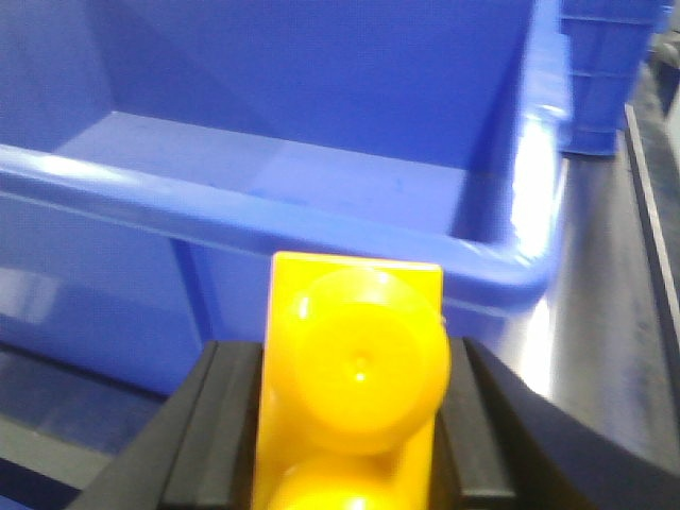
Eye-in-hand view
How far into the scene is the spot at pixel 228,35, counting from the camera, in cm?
51.5 cm
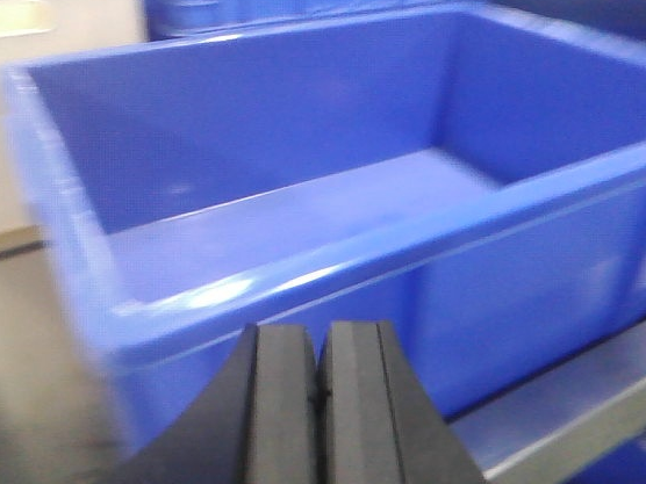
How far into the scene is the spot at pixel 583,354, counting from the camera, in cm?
40.4 cm
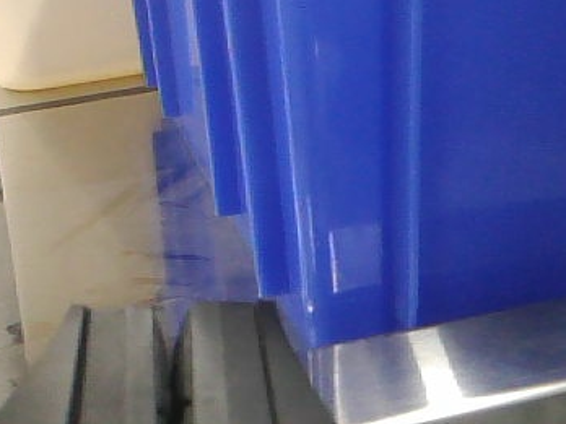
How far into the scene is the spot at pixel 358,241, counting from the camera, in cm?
24.3 cm
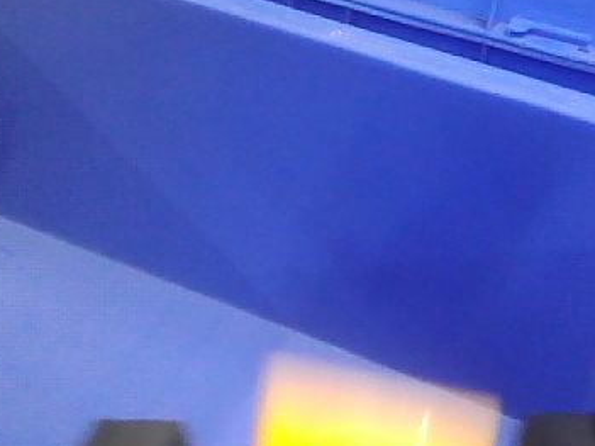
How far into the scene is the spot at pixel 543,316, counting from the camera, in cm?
36.1 cm
